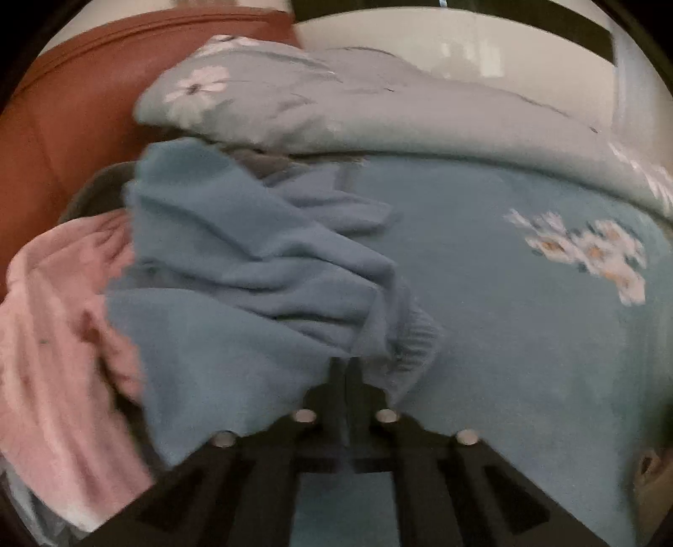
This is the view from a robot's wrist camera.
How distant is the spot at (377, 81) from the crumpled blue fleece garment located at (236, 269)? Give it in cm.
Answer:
66.9 cm
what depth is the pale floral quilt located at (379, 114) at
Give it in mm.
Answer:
333 mm
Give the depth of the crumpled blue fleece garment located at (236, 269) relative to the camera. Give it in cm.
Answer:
15.4 cm
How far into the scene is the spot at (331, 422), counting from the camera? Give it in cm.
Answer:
7.7 cm
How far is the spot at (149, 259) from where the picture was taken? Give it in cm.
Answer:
13.8 cm
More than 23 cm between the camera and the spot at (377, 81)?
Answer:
yes
